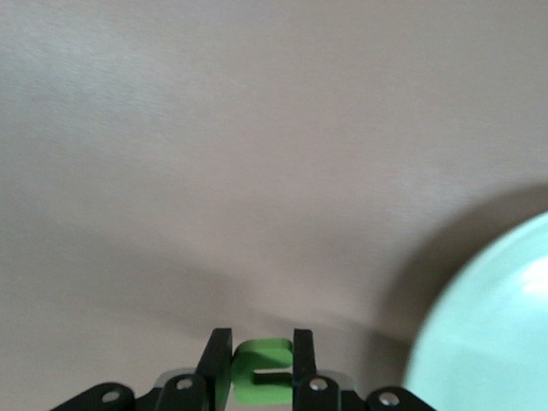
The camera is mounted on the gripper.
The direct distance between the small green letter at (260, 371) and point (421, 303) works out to 9 cm.
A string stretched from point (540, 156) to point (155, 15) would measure 19 cm.
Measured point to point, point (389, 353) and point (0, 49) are 23 cm apart.
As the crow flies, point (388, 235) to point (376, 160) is 4 cm.
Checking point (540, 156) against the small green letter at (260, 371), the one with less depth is the small green letter at (260, 371).
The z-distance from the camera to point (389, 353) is 20 cm.
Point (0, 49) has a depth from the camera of 19 cm.
